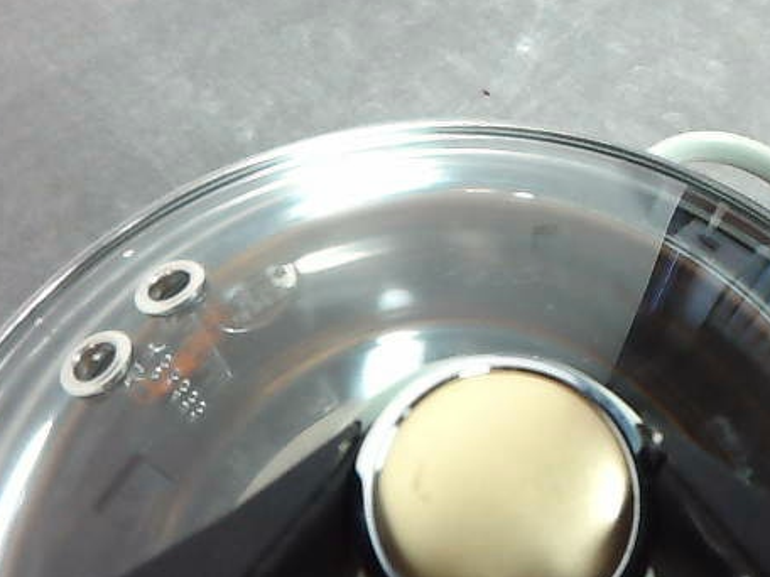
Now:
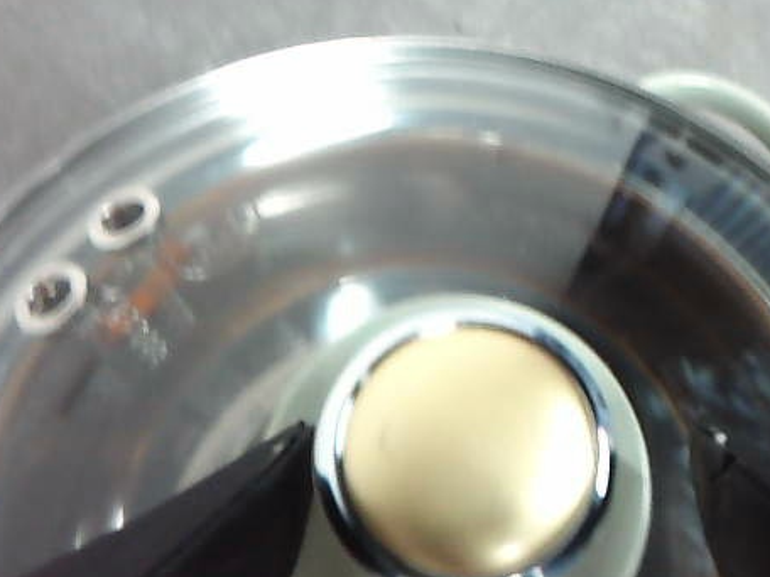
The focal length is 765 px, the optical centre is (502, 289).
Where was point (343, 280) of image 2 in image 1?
[377, 333]
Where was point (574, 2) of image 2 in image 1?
[598, 67]
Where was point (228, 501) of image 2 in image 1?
on the gripper
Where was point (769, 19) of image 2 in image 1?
out of view
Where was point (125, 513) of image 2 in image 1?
out of view
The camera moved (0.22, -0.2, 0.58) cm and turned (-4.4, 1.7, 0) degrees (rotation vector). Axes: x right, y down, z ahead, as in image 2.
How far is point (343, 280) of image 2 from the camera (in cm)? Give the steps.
Same point in image 1: (377, 333)
Lens distortion: small
With the camera's turn undone = (377, 333) rotated by (4.4, -1.7, 0) degrees = (354, 274)
Parallax in x = 354 - 343 = 11 px
Pixels from centre = 354 - 502 = -148 px
Depth = (focal length * move right - pixels from centre * move ahead) / parallax = (765 * 0.22 - (-148) * 0.58) / 11 = (168.3 - (-85.84)) / 11 = 254.14 / 11 = 23.1 cm
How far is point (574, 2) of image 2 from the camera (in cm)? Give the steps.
Same point in image 1: (598, 67)
Lens distortion: small
With the camera's turn undone = (598, 67) rotated by (4.4, -1.7, 0) degrees = (577, 3)
Parallax in x = 577 - 574 = 3 px, too small to triangulate
Estimated depth: about 40.8 cm
